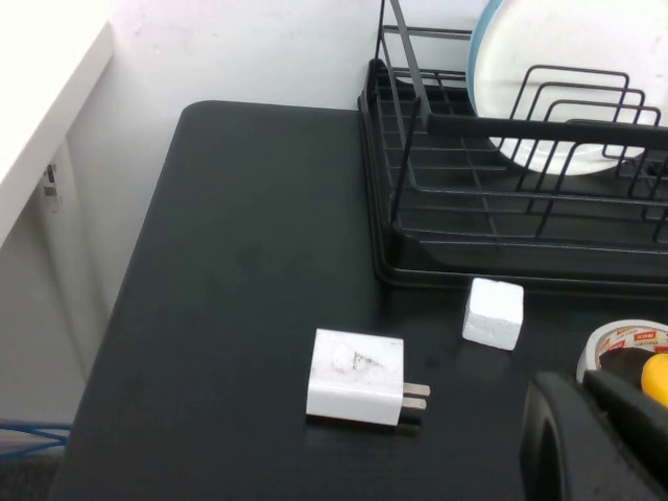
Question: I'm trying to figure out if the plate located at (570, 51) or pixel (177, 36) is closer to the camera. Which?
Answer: the plate located at (570, 51)

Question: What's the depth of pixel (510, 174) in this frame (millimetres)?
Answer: about 585 millimetres

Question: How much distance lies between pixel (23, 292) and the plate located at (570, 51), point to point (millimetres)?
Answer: about 744 millimetres

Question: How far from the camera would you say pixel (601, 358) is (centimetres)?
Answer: about 41.5 centimetres

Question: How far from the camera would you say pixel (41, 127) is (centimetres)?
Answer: about 51.8 centimetres

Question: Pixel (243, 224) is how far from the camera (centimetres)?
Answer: about 51.3 centimetres

